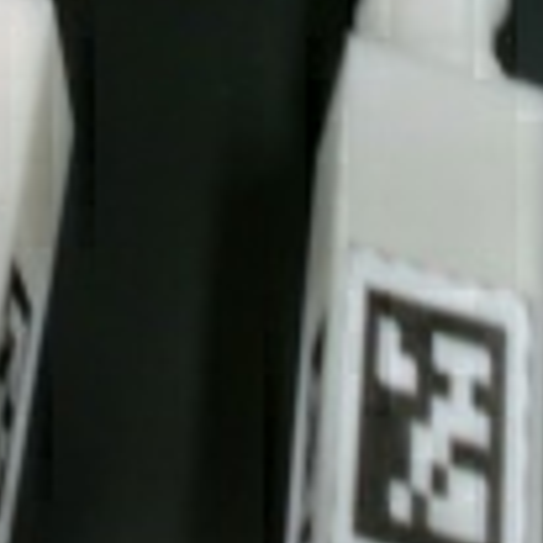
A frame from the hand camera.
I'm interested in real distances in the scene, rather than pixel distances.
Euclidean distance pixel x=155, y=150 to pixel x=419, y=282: 52 mm
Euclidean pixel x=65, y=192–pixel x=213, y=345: 30 mm
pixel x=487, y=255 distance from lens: 119 mm
